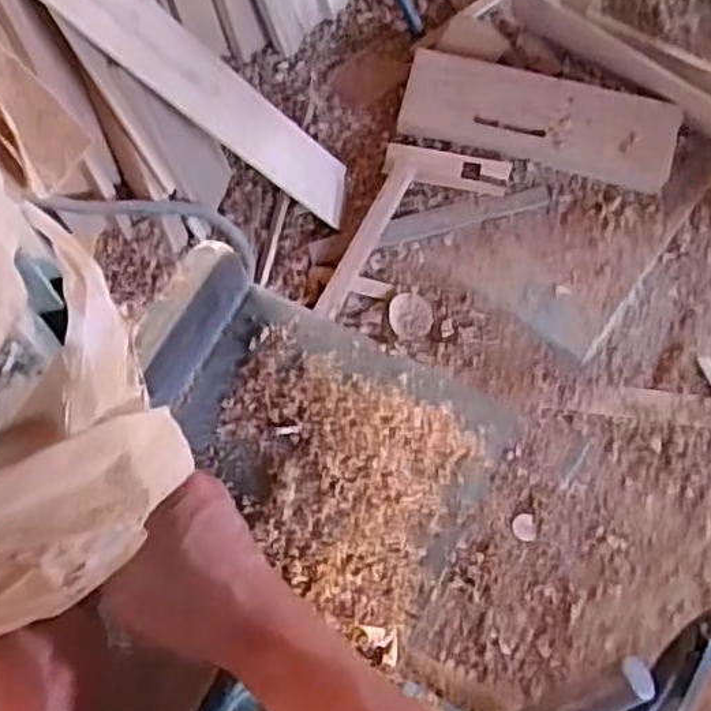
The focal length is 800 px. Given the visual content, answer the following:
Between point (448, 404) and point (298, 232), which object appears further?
point (298, 232)

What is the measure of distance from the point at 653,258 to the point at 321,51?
2.497ft

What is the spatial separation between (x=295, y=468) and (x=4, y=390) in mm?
347

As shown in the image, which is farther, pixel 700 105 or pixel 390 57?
pixel 390 57

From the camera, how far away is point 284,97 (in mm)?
1575

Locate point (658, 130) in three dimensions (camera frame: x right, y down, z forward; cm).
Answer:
(53.6, -39.9, 143.9)

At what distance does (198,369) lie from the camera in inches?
22.74

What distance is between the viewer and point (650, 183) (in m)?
1.455

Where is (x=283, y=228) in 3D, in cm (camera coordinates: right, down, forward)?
(-13.6, -23.8, 149.6)

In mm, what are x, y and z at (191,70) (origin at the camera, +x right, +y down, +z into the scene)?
(-259, -450, 1260)

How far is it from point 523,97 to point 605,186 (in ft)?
0.723

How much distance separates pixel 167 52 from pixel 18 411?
3.705 feet

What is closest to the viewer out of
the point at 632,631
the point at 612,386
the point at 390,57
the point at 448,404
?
the point at 448,404

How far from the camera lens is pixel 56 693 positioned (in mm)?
352

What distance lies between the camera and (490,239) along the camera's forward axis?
147.5 cm

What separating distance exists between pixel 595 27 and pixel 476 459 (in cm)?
118.9

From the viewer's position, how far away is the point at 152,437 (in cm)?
20.7

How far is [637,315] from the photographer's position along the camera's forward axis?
1446mm

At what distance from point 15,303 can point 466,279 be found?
131.7 cm

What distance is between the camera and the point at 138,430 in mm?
201

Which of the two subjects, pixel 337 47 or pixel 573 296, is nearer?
pixel 573 296

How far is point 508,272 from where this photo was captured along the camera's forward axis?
4.800ft

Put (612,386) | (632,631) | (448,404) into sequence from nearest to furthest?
1. (448,404)
2. (632,631)
3. (612,386)
